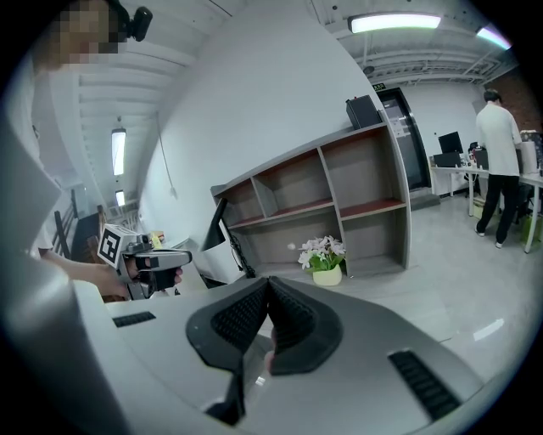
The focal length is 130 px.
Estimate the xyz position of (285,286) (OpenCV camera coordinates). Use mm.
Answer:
(10, 51, 85)

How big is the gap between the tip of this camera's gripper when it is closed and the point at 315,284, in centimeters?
53.6

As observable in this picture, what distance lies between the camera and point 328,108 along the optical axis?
0.445 metres

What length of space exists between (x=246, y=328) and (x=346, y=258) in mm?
526

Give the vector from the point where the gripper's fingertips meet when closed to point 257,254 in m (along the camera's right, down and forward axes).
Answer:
(-0.098, 0.221, 0.789)

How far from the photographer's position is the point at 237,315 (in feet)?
0.204

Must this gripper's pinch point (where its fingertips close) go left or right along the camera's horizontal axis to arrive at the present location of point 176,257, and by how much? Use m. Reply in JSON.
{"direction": "left", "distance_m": 0.168}

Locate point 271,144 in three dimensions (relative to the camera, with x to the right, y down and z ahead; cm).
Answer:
(-0.1, -37.7, 62.5)

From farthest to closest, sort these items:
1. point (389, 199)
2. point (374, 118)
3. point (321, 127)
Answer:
1. point (321, 127)
2. point (389, 199)
3. point (374, 118)

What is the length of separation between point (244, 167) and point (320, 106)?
1.724ft

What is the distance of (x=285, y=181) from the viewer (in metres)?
0.642

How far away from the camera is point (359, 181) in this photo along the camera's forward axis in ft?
1.585

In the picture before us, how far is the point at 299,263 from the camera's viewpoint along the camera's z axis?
732 mm

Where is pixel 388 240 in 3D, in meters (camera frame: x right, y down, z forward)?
(0.551, 0.113, 0.480)

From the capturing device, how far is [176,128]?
1.027m

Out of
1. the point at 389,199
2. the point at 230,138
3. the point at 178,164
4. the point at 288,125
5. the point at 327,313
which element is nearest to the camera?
the point at 327,313

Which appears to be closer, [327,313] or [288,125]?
[327,313]

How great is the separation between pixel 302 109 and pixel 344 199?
471 mm

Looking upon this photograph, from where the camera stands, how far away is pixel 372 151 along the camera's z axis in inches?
16.48

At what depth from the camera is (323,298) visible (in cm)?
6.5

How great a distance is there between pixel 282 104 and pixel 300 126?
0.545 feet

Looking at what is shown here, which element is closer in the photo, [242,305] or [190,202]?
[242,305]

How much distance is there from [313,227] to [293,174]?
288 mm

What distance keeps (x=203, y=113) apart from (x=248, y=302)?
126.8 centimetres

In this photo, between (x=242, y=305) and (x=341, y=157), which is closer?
(x=242, y=305)

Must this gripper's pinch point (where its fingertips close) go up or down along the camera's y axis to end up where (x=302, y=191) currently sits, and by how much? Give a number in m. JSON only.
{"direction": "up", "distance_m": 0.175}

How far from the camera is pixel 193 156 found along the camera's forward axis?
0.989 m
